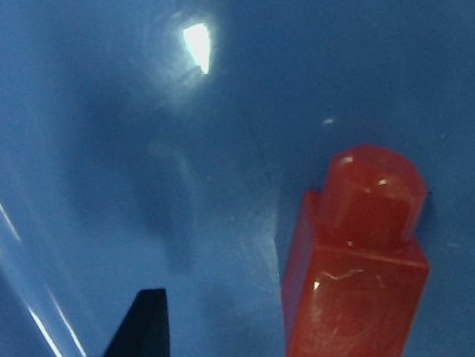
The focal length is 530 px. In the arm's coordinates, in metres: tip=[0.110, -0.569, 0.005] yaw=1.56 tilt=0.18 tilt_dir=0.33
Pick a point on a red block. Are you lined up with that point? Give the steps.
Red block: pixel (357, 266)
Where the gripper would land: (327, 299)
Gap right in the image: about 0.005 m
Gap up in the image: about 0.024 m
Image right, in the arm's axes = (cos(yaw), sin(yaw)) = (cos(1.56), sin(1.56)) = (0.011, 1.000)
Image up, in the arm's axes = (-sin(yaw), cos(yaw)) = (-1.000, 0.011)
Move = gap right * image right + gap up * image up = 0.005 * (0.011, 1.000) + 0.024 * (-1.000, 0.011) = (-0.024, 0.005) m
Target = tip + move = (0.110, -0.569) + (-0.024, 0.005) = (0.086, -0.564) m
Length of the move = sqrt((-0.024)^2 + 0.005^2) = 0.025 m
Lined up (within 0.02 m)? 0.025 >= 0.02, so no
